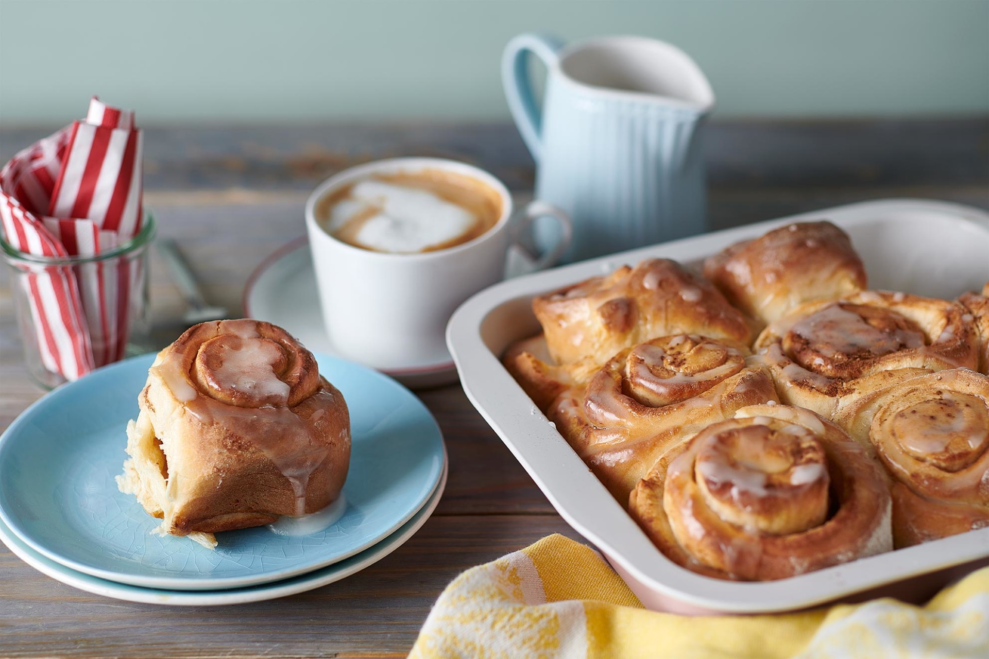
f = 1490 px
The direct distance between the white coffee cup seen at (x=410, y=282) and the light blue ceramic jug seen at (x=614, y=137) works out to 13.2 cm.
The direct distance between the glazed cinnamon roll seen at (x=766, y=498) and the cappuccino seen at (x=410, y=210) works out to 26.8 cm.
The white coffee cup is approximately 9.8 cm in width.
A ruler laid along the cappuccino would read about 8.8 cm.
